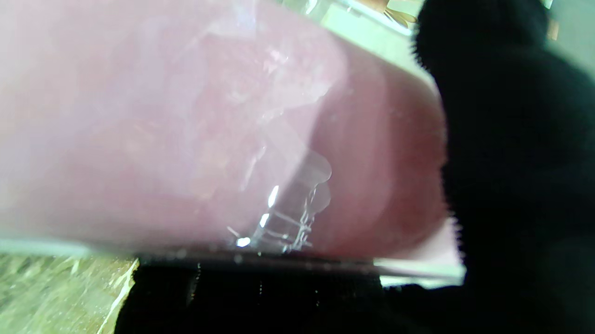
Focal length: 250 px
distance camera to point (27, 304) (centimetres) ... 10.5
point (26, 258) depth value (centimetres) ... 9.3
point (358, 17) distance from viewpoint (centimetres) ... 59.9
point (62, 267) vs point (565, 46) closest ... point (62, 267)
Euclidean distance point (565, 46) to point (27, 304) (centimetres) ... 98.8
point-to-point distance point (26, 258)–point (358, 17) (centimetres) ... 68.9
